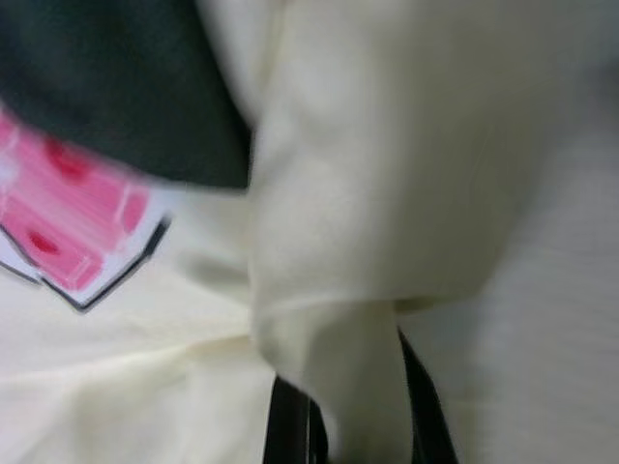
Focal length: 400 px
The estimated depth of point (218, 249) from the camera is 0.087 m.
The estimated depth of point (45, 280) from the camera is 0.114 m.
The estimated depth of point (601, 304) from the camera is 0.112 m.
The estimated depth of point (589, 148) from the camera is 0.107 m.
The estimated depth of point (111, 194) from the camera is 0.100 m.
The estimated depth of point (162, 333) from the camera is 0.111 m.
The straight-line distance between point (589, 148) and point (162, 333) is 0.129 m.
